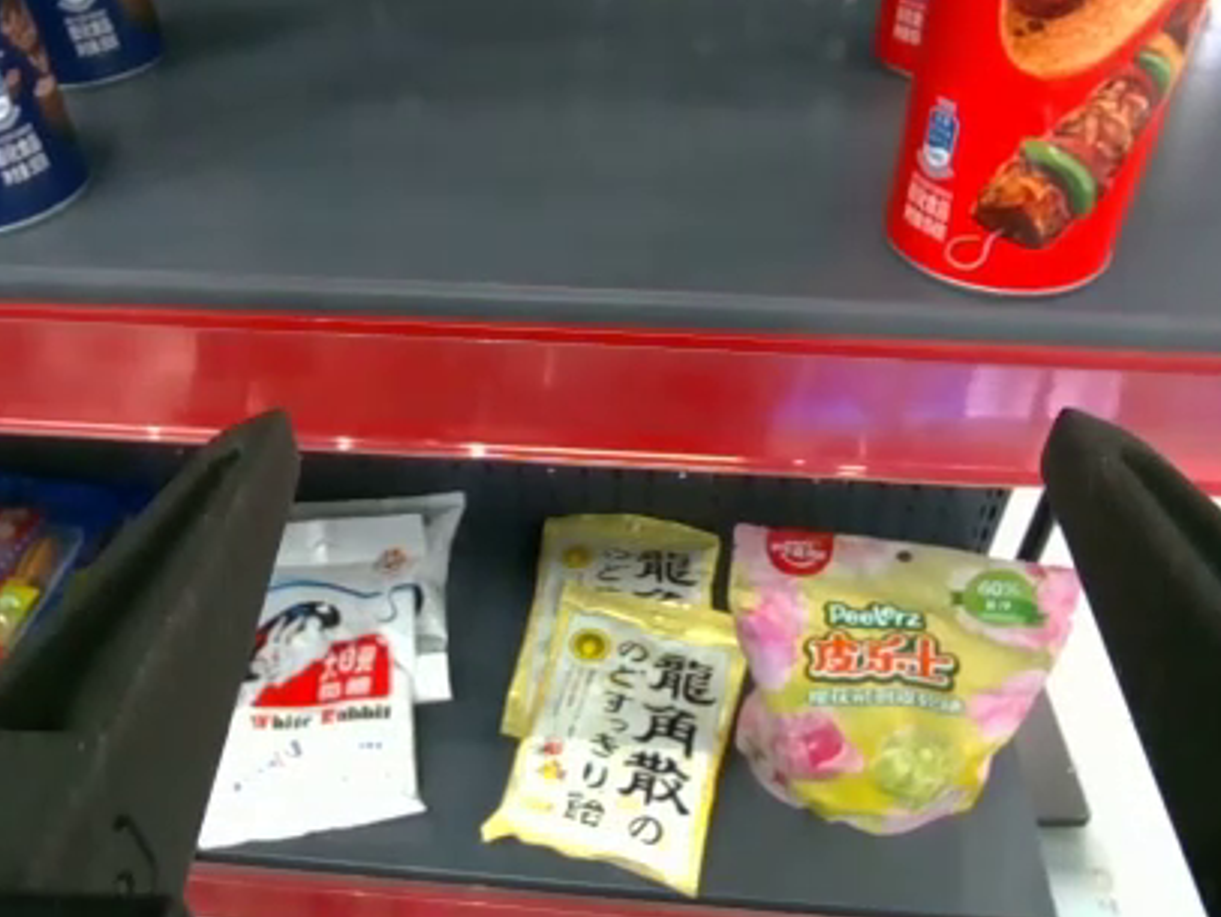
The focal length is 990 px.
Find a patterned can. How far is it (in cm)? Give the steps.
Pixel: (1063, 13)
Endpoints: (918, 76), (1159, 125)
Span in the image = √((1159 − 918)² + (125 − 76)²) = 246 px
True span ≈ 6.2 cm
Distance from the camera = focal length × true span / span in the image = 990 × 6.2 / 246 = 25.0 cm
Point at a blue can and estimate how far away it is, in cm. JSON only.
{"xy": [94, 10], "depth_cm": 39.2}
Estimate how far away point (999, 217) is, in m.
0.27
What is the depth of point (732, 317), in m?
0.27
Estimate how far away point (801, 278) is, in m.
0.28
